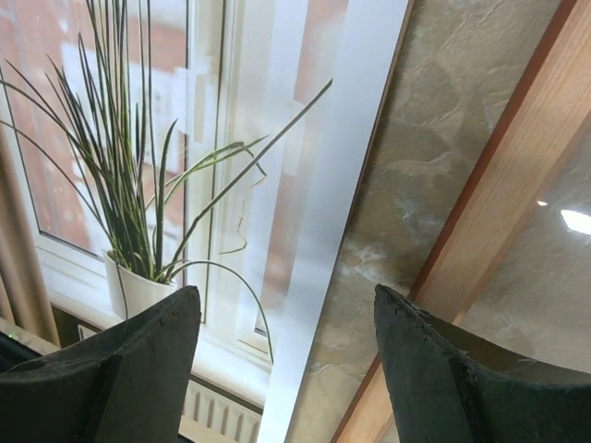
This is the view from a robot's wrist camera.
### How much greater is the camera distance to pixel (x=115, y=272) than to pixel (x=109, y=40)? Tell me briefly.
Looks like 2.7 inches.

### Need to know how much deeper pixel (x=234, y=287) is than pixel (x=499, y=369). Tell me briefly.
I'd say 4.7 inches.

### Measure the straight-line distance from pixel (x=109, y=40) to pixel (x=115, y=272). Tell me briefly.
I'd say 4.8 inches.

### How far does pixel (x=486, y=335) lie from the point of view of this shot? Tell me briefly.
Close to 6.0 inches.

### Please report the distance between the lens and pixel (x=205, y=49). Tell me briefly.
Maybe 5.4 inches.

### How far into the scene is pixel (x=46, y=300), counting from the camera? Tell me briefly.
Around 10.3 inches.

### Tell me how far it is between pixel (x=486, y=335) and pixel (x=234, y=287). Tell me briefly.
I'd say 4.3 inches.

